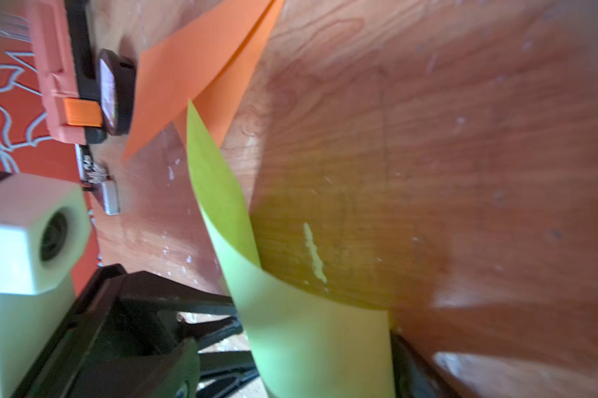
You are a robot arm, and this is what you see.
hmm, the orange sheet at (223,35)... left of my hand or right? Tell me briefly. The orange sheet at (223,35) lies to the gripper's left.
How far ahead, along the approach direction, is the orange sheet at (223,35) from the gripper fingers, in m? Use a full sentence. Projected onto the approach axis, the distance from the fingertips to the orange sheet at (223,35) comes to 0.11 meters.
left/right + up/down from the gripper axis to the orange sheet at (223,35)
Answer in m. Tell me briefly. Go 0.04 meters left and 0.11 meters up.
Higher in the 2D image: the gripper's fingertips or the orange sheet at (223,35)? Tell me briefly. In the 2D image, the orange sheet at (223,35) appears higher than the gripper's fingertips.
